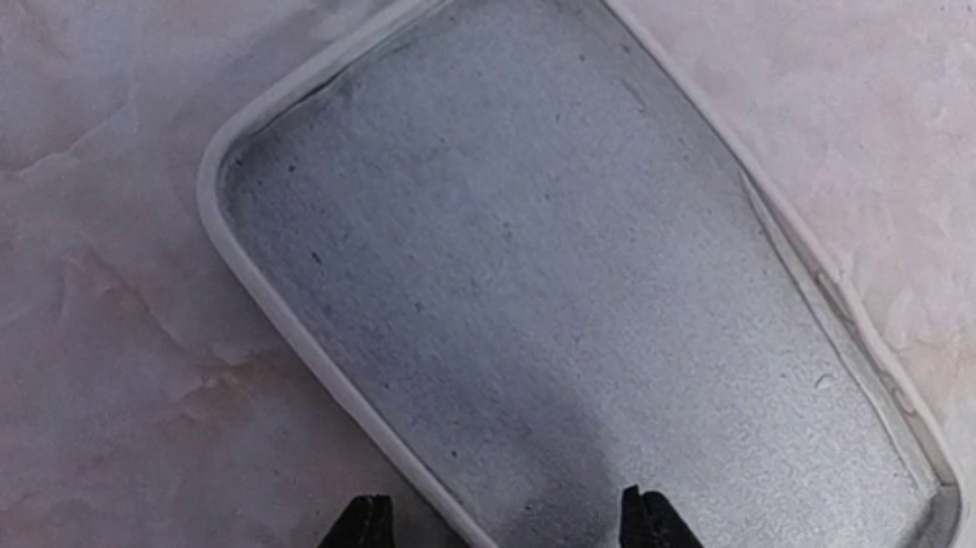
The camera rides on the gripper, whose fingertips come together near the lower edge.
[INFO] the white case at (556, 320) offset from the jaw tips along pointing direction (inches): 1.0
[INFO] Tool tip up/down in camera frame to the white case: up
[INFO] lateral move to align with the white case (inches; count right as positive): +0.3
